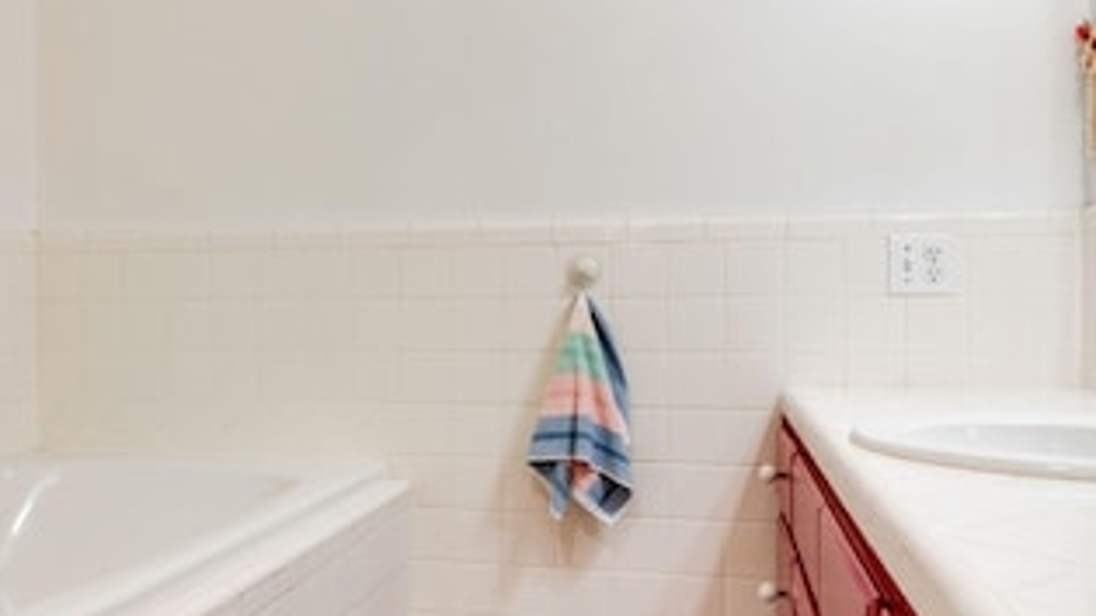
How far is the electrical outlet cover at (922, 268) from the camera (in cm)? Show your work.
Edge pixels: (886, 264), (959, 264)
Actual size ≈ 14.0 cm
Size in the image = 959 − 886 = 73 px
Focal length ≈ 960 px
Depth = focal length × actual size / size in the image = 960 × 14.0 / 73 = 184.1 cm
